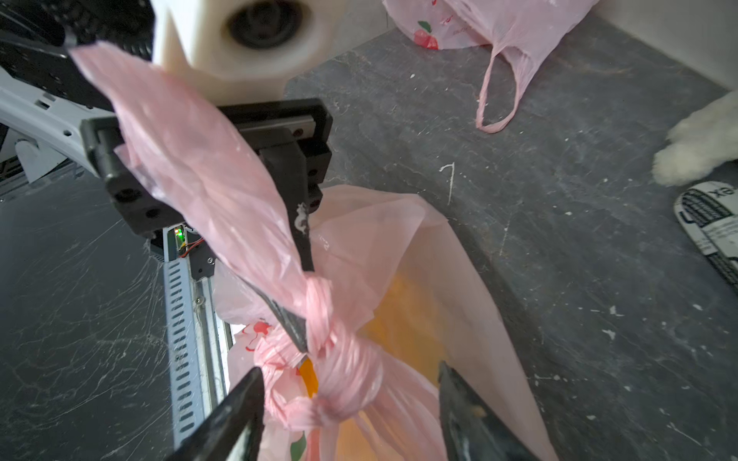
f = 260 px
Can you tell how far point (147,411) is from the camera (m)? Just the number. 0.309
Please tell me the depth of point (468,68) as seen from the camera. Use m. Just the number. 0.459
Estimate how far point (468,68) lies from the knot seen at (347,379) in the physical scene. Use m. Just the number. 0.526
Depth reading at the knot seen at (347,379) (m)? Just the number. 0.097
Determine whether point (637,385) is positioned farther from the camera than point (484,120). Reply YES or NO. NO.
